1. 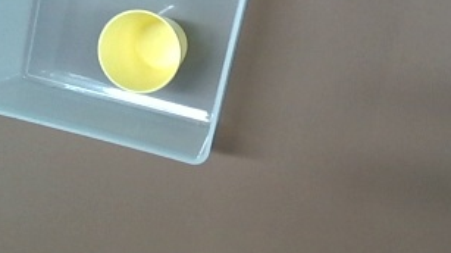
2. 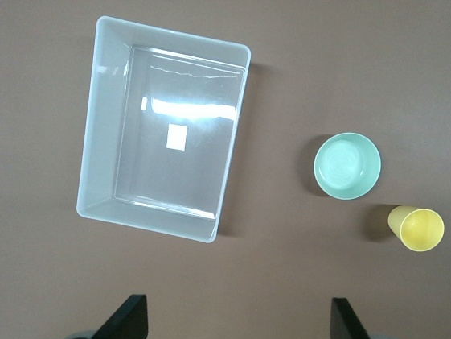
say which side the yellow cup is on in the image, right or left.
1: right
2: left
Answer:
1: right
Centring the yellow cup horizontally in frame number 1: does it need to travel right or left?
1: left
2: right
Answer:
2: right
